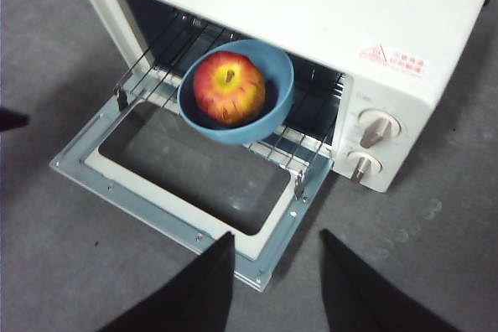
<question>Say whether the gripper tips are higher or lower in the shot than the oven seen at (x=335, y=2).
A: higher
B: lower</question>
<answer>B</answer>
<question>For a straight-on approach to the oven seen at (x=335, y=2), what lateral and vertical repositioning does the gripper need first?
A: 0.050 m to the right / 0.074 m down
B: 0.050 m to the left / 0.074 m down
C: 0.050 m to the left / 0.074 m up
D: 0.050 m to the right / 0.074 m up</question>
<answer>D</answer>
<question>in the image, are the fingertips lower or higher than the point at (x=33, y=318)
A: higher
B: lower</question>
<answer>A</answer>
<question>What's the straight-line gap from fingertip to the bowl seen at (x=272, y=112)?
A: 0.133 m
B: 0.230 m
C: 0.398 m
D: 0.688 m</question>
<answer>B</answer>
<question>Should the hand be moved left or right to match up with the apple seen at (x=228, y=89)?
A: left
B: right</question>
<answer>A</answer>
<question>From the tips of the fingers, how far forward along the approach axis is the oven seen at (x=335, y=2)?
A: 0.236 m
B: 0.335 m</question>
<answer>A</answer>
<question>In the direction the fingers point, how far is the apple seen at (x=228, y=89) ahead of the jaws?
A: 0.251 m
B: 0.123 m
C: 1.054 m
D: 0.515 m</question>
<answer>A</answer>
